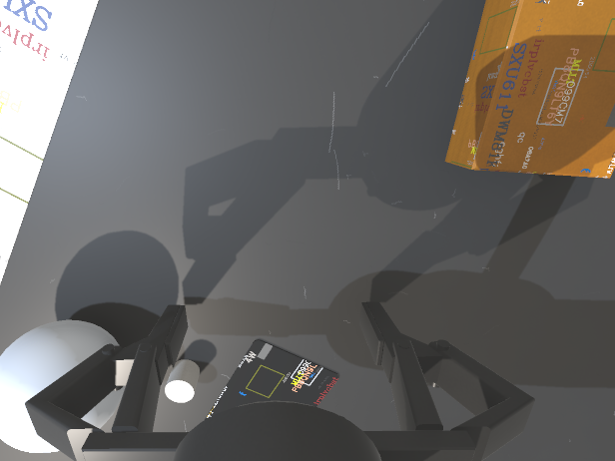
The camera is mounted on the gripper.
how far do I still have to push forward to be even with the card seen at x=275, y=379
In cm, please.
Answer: 0.7cm.
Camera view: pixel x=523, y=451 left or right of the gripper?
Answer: Right.
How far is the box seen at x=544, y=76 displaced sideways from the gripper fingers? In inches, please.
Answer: Right 3.6in.
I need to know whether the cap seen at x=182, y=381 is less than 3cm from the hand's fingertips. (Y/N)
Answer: N.
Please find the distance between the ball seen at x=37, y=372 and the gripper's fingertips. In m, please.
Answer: 0.102m.
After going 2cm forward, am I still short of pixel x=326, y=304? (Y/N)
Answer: N.
